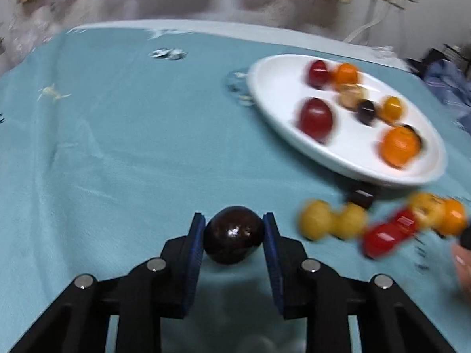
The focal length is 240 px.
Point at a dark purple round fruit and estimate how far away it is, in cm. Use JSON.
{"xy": [233, 241], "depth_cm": 10.1}
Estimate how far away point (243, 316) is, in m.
0.118
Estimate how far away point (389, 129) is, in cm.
21.3
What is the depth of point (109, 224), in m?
0.146
